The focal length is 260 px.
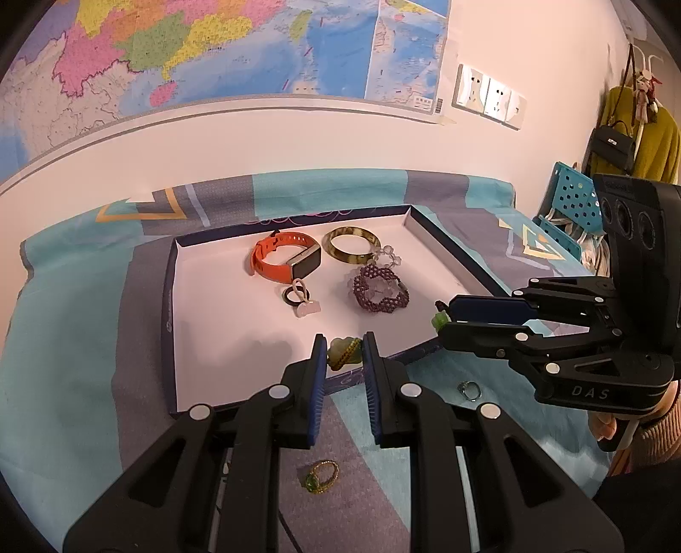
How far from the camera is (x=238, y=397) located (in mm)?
154

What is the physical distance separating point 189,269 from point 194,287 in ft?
0.099

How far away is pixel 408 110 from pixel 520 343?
390 mm

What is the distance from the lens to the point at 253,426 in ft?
0.204

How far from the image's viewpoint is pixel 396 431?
6.5 cm

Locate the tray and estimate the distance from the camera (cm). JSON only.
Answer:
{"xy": [170, 297], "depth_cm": 18.1}

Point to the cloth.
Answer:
[64, 362]

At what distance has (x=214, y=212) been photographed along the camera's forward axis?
32.0 centimetres

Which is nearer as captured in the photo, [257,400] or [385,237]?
[257,400]

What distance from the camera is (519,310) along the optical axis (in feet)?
0.455

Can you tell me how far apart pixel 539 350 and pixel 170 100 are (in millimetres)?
410

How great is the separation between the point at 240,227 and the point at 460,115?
0.432m

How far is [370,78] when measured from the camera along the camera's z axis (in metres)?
0.297

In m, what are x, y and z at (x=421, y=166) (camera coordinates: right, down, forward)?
(0.144, -0.197, 0.435)

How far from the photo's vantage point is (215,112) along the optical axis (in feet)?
0.830

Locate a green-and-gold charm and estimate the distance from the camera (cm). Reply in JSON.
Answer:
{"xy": [342, 354], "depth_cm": 12.1}

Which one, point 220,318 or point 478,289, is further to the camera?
point 478,289

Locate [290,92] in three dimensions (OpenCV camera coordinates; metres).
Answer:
(-0.068, -0.238, 0.275)

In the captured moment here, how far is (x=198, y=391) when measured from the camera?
0.491 feet

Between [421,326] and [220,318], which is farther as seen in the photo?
[421,326]
